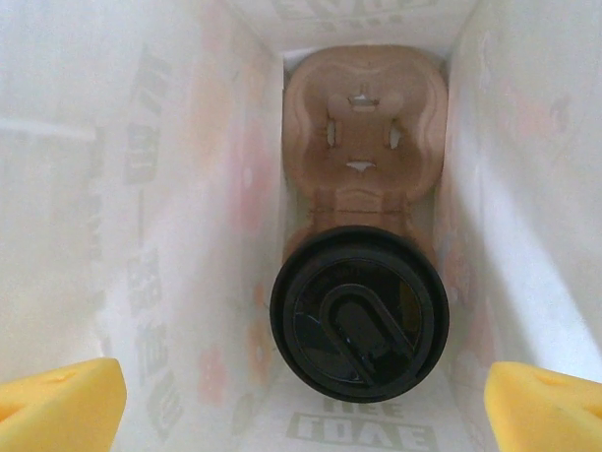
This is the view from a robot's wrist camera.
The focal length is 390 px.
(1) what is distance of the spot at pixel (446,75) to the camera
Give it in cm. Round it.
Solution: about 24cm
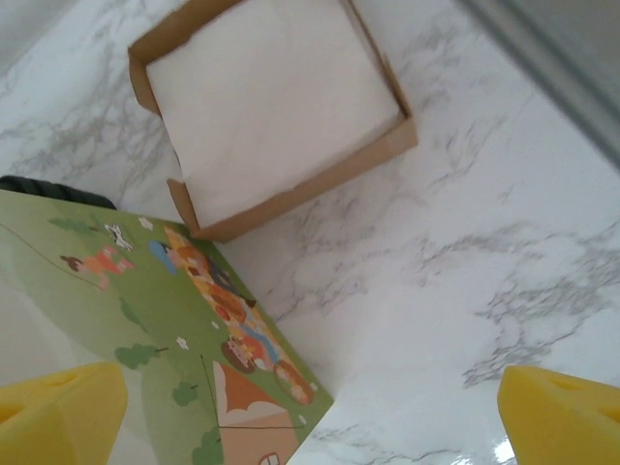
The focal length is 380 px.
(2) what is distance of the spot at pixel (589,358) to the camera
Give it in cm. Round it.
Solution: about 27cm
